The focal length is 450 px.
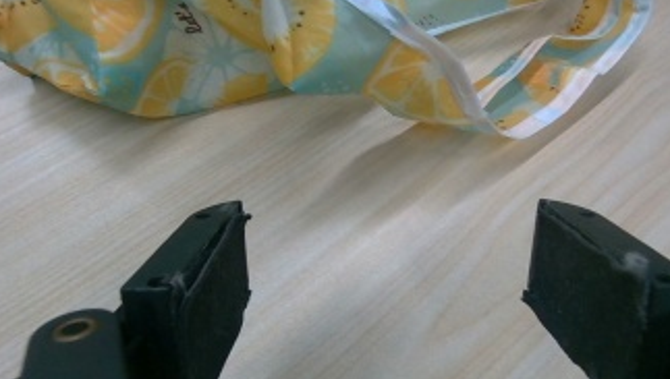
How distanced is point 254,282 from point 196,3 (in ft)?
0.312

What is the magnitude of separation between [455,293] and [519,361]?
2.7cm

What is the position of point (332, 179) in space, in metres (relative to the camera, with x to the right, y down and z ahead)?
(-0.001, -0.004, 0.162)

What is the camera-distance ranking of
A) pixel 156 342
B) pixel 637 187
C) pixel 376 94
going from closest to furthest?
pixel 156 342, pixel 376 94, pixel 637 187

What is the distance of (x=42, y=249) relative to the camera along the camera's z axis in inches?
5.75

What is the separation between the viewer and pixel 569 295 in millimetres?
80

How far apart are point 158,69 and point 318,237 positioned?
0.081 m

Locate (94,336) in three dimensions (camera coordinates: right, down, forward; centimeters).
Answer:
(-3.4, 2.1, 6.4)

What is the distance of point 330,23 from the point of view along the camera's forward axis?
0.390 ft

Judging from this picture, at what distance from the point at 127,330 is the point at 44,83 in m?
0.156

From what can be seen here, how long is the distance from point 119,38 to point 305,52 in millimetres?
69

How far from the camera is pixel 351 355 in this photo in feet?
0.427

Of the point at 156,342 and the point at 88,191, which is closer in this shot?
the point at 156,342

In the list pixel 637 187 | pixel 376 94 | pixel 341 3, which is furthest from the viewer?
pixel 637 187

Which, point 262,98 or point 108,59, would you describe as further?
point 262,98

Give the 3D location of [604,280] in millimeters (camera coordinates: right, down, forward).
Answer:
(44, 15, 71)

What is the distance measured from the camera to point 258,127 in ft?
0.570

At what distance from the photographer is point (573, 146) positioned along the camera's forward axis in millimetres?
172

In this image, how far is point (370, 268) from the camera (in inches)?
5.68

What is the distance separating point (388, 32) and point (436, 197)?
0.208ft

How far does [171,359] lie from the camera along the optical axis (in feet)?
0.222

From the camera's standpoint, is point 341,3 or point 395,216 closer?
point 341,3

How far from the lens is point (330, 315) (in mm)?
136
